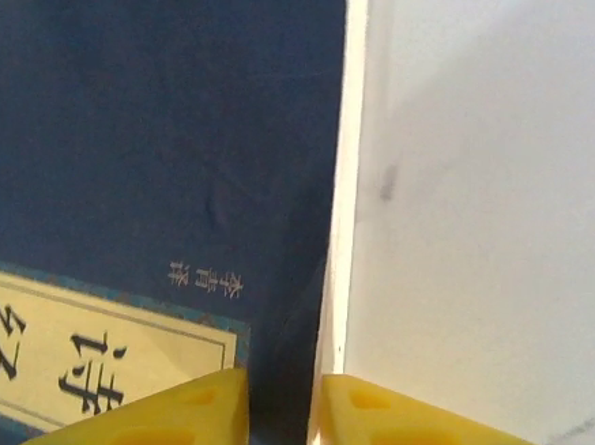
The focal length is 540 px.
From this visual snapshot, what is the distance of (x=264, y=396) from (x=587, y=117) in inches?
2.71

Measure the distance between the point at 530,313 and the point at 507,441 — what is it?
27 mm

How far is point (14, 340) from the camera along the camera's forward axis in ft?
0.38

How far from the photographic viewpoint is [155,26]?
0.10 metres

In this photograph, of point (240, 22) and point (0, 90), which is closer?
point (240, 22)

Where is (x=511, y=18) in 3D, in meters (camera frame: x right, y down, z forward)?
(0.034, -0.032, 0.083)

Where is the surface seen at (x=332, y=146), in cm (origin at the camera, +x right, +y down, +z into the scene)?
(0.6, -1.3, 8.8)

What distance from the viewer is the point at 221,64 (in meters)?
0.09

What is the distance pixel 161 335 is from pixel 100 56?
5.5 cm

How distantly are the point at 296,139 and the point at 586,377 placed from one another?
2.39 inches

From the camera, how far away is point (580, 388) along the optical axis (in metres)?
0.09

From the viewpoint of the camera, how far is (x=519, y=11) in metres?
0.08

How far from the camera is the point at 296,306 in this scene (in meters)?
0.09

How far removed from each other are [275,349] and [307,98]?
0.141ft

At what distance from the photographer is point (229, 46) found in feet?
0.30

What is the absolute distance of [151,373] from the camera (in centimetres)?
10.2

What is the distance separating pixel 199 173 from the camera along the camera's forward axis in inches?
3.80

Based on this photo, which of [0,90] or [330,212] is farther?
[0,90]

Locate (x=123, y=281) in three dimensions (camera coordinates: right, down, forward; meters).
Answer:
(-0.034, 0.011, 0.103)
